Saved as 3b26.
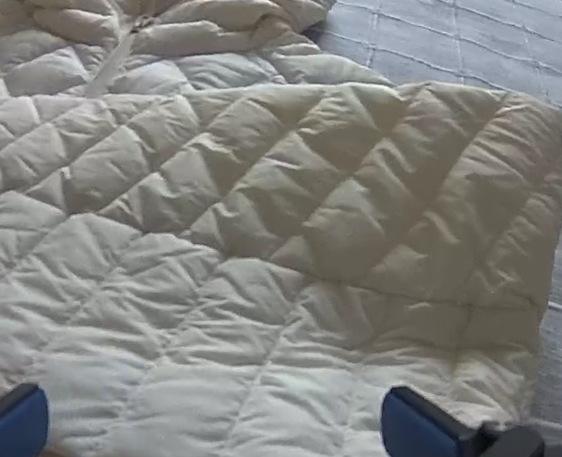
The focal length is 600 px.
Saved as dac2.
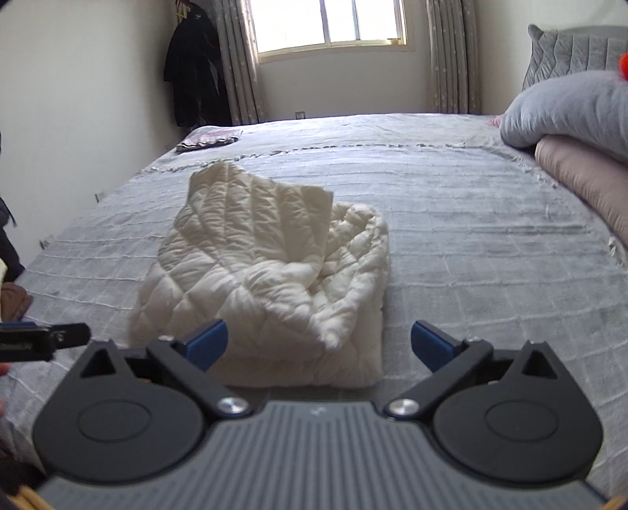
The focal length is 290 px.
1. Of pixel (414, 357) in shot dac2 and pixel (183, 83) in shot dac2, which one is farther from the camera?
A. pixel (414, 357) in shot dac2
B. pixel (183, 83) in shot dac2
B
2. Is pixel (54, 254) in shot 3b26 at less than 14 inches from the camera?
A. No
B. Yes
B
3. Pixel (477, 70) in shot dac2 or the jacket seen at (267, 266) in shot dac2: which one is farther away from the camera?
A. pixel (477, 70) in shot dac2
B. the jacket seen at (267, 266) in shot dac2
A
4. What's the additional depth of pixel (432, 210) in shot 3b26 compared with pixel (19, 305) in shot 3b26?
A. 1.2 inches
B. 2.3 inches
B
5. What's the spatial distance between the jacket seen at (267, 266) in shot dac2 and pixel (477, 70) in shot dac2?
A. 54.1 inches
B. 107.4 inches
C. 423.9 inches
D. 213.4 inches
B
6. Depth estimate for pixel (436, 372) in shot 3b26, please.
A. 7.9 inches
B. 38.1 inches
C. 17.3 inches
A
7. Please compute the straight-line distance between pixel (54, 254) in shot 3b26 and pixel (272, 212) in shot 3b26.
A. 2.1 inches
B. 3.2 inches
B
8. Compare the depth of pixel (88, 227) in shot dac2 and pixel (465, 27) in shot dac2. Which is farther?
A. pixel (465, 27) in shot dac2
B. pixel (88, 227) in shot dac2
A
